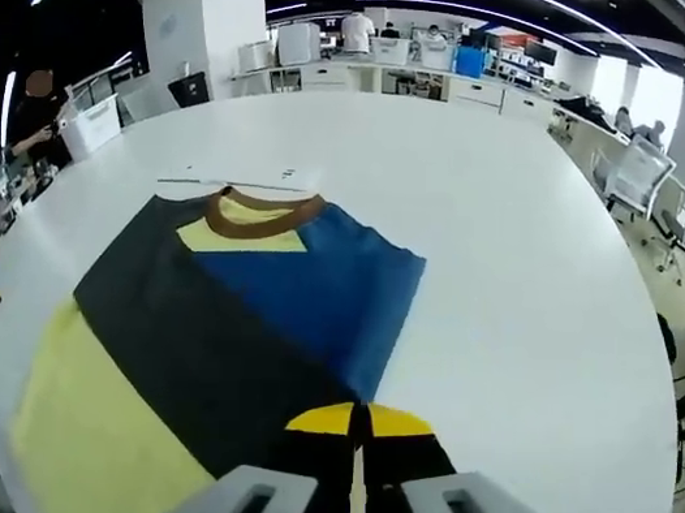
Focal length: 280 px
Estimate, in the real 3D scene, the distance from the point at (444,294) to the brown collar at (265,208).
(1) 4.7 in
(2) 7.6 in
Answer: 2
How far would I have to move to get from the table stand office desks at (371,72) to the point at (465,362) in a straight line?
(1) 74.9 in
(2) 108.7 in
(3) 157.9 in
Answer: 2
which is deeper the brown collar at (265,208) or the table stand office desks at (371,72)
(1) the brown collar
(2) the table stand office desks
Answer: 2
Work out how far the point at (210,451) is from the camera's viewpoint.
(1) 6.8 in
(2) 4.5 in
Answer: 2
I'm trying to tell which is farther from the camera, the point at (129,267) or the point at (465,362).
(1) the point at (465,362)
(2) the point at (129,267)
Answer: 2
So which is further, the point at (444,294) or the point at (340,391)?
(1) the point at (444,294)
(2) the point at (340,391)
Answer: 1
